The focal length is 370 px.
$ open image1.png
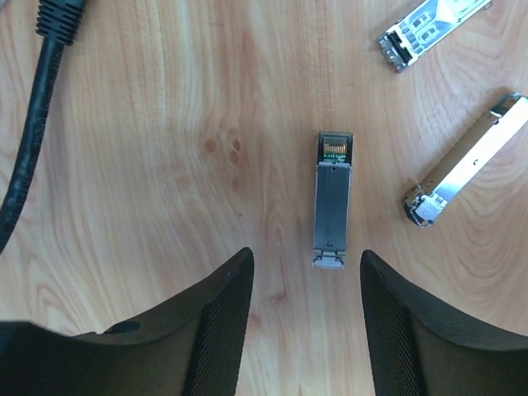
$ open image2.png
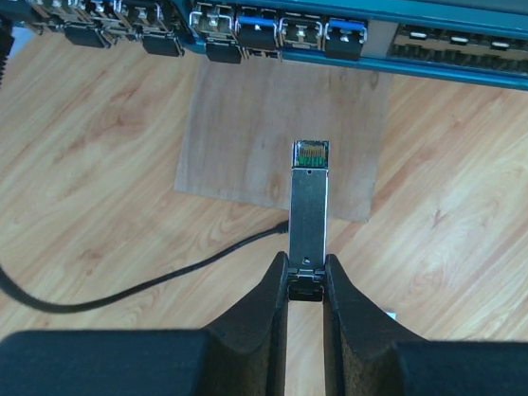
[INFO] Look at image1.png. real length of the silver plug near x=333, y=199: 6 cm
